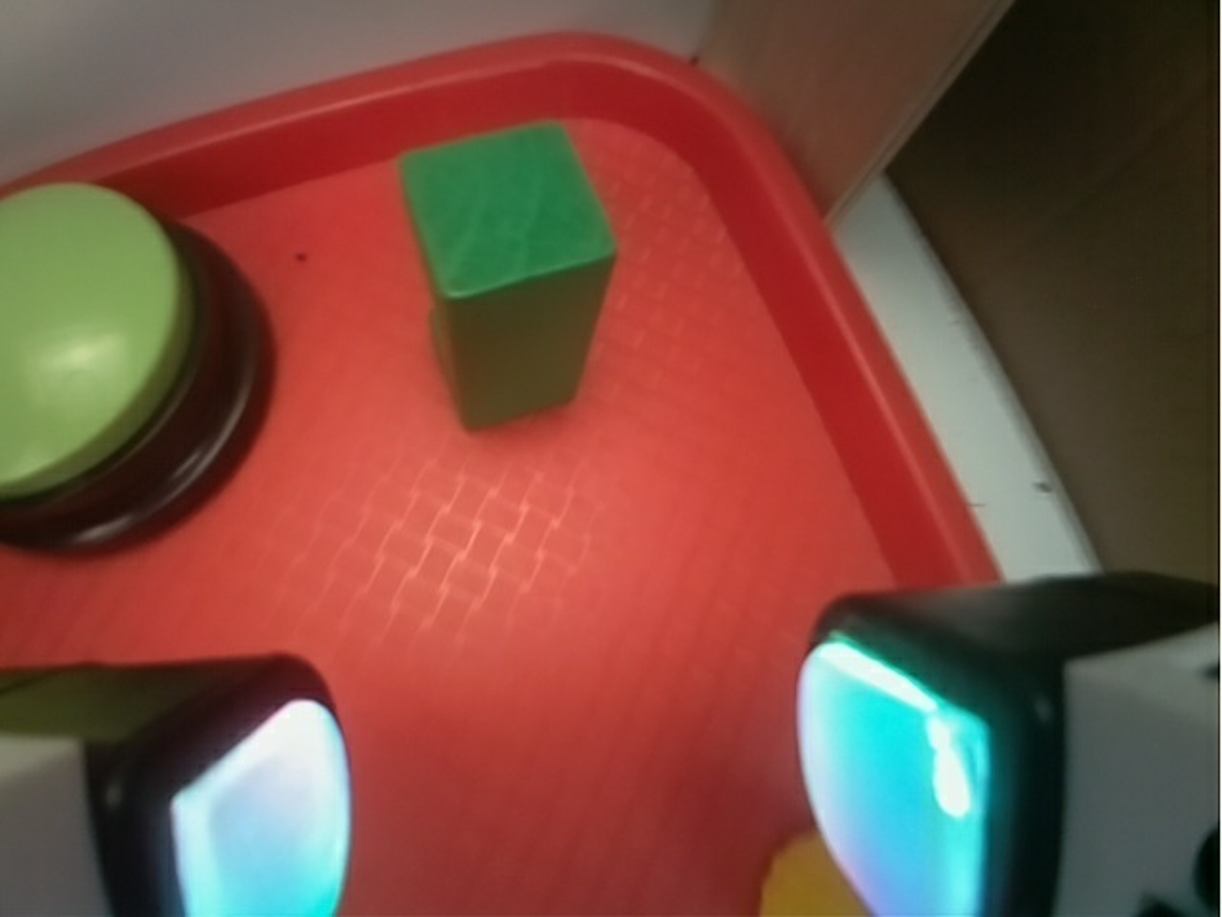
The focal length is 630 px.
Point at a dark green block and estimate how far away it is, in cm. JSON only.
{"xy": [503, 205], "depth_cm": 10.2}
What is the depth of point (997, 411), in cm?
17.8
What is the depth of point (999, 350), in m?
0.178
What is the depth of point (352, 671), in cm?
13.8
